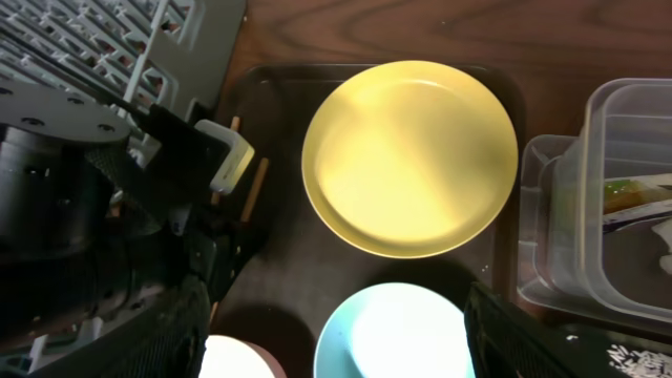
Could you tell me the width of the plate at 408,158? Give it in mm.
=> 186 mm
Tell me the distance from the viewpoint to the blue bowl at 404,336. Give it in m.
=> 0.272 m
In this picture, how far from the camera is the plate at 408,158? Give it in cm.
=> 31.4 cm
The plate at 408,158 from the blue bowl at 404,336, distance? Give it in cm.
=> 15.3 cm
